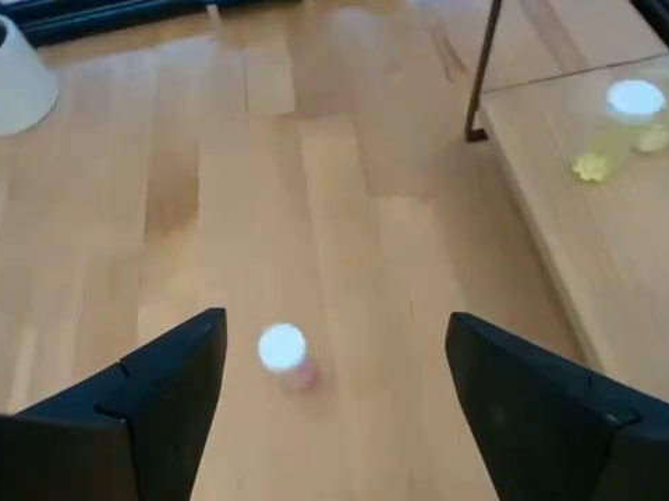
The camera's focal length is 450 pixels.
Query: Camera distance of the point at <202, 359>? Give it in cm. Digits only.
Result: 8.6
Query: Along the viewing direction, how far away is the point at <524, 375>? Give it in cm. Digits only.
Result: 7.7
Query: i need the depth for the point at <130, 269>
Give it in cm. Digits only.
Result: 35.1
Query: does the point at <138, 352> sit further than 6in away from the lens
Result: no
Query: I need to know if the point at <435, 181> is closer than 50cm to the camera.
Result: yes
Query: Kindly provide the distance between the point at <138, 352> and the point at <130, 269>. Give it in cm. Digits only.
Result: 30.3
